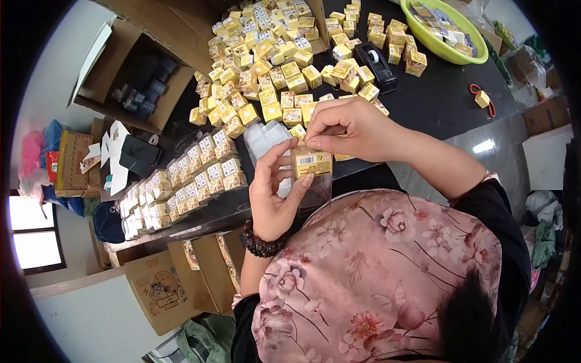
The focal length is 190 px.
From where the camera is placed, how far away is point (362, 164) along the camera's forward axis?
44.8 centimetres

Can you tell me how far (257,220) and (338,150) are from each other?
14.0 centimetres

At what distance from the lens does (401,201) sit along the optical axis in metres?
0.222

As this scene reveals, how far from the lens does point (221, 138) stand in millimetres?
482

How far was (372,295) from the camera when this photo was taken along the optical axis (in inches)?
6.48

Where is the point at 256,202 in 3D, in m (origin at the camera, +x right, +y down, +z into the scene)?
(-0.049, 0.022, 0.233)

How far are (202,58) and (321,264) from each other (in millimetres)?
600

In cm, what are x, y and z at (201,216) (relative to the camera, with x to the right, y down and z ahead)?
(-32.0, 10.5, 57.2)

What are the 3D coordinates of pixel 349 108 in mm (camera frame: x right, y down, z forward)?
(57, -80, 176)

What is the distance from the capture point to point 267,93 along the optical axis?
0.463 meters

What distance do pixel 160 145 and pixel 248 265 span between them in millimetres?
668

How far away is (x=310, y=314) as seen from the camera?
186 millimetres

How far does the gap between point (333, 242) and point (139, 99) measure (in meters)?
0.884

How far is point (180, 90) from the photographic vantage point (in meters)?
0.591

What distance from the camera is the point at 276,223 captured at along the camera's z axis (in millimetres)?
242

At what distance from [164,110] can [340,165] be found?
2.498ft

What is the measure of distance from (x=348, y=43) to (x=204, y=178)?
1.914ft

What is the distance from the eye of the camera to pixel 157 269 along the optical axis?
35.32 inches
